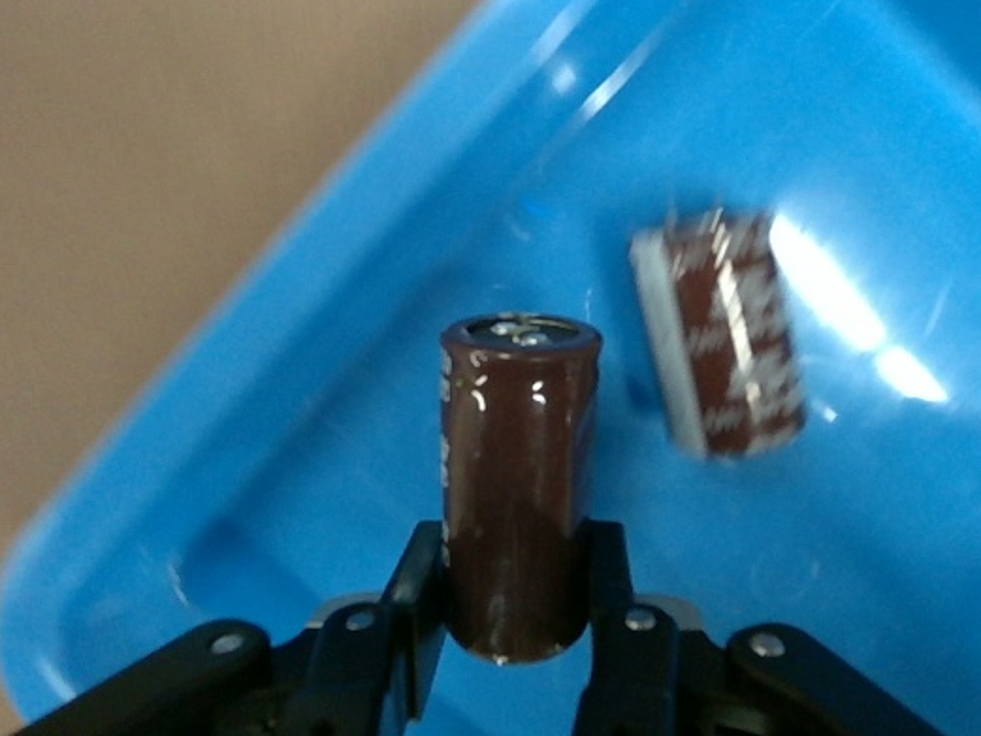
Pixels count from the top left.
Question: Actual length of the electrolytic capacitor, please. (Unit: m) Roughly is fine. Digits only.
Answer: 0.06

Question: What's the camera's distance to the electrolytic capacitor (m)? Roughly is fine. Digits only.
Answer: 0.12

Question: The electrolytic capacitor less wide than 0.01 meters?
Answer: No.

